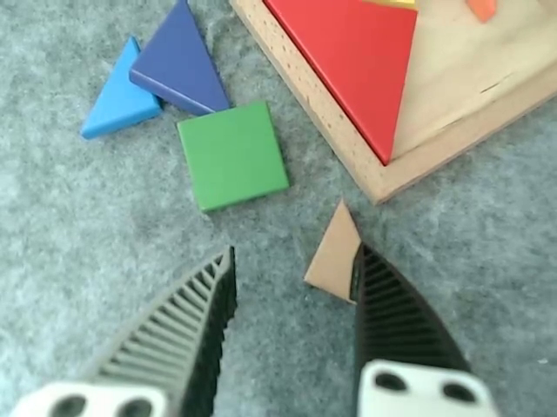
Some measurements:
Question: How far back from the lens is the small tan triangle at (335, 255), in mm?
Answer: 130 millimetres

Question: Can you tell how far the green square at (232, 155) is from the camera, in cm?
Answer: 13.1 centimetres

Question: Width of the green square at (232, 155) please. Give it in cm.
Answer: 3.1 centimetres

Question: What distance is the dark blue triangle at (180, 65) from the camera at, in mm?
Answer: 145 millimetres

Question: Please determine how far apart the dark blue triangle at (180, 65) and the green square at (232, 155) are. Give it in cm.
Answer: 4.3 centimetres

